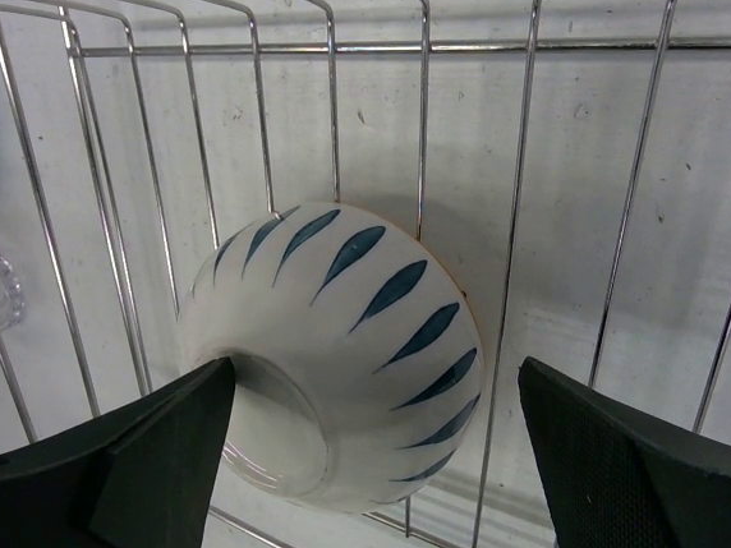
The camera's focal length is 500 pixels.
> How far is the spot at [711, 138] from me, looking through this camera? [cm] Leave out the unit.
13.9
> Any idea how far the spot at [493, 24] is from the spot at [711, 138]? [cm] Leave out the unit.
7.2
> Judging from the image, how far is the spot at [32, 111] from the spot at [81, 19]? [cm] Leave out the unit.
7.1
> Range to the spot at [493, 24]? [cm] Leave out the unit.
15.6
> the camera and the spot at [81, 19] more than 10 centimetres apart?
Yes.
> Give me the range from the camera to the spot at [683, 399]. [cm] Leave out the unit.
16.5
